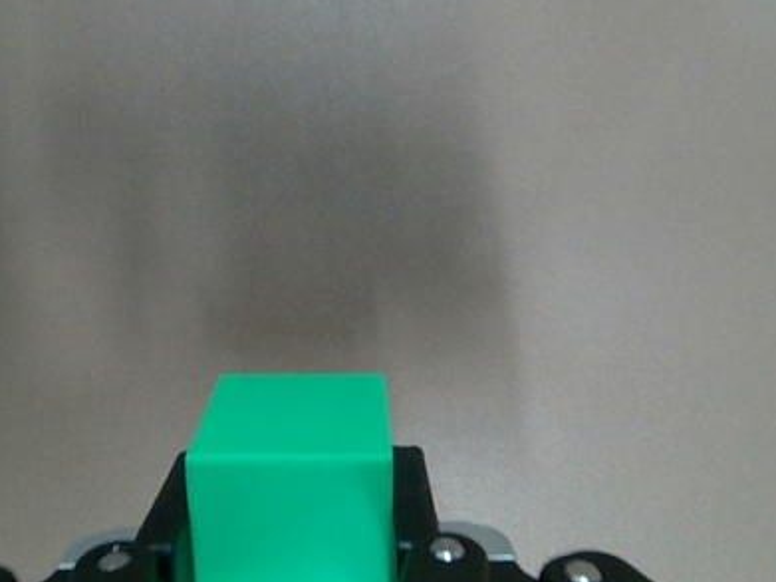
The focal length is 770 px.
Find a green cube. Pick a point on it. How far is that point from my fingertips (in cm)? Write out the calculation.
Where the fingertips would meet: pixel (299, 489), depth ≈ 16.4 cm
Green cube: pixel (290, 455), depth ≈ 12.6 cm
Forward = object depth - fingertip depth = 12.6 - 16.4 = -3.8 cm
Right of the fingertips ≈ 0.1 cm
Down from the fingertips ≈ -1.9 cm
Straight-line distance = √(forward² + right² + down²) = √((-3.8)² + 0.1² + (-1.9)²) = 4.2 cm
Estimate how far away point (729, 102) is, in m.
0.23
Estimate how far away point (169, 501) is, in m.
0.14
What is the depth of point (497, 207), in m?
0.23
